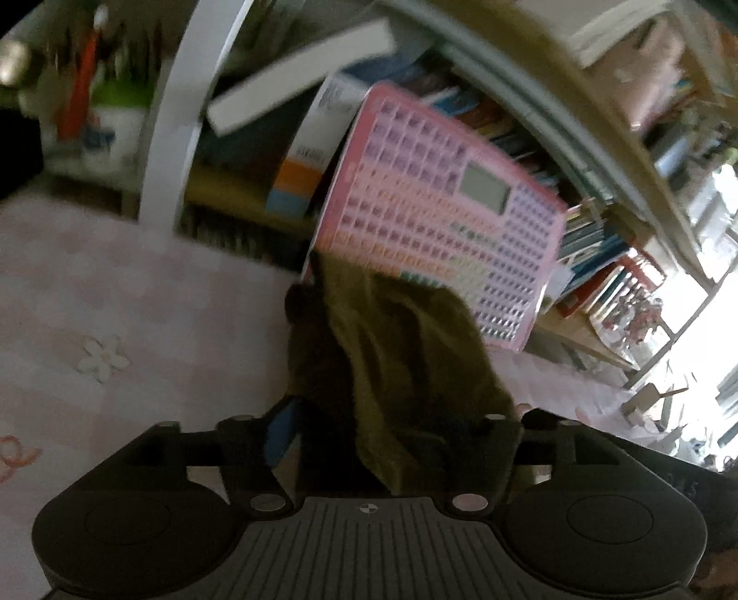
Question: So how far away from us is the white shelf post at (171,120) in this picture, in centimetres?
Answer: 21.9

Question: the depth at the spot at pixel (441,353), in centimetres?
Answer: 23.6

Question: how far apart the white shelf post at (171,120) and the pink checked sheet at (92,296)
(Unit: centimetres)
Answer: 15.6

Question: distance the spot at pixel (190,352) and the olive-brown garment at (406,351)
(Unit: centimetres)
Answer: 14.7

Question: what is distance of the pink checked sheet at (92,296) to the camera
(Unit: centimetres)
Answer: 19.2

Question: how far between the spot at pixel (293,67) and the spot at pixel (142,345)
(Unit: centimetres)
Answer: 23.3

Question: What is the distance between the camera and the olive-brown garment at (406,351), in centimetres?
Answer: 23.2

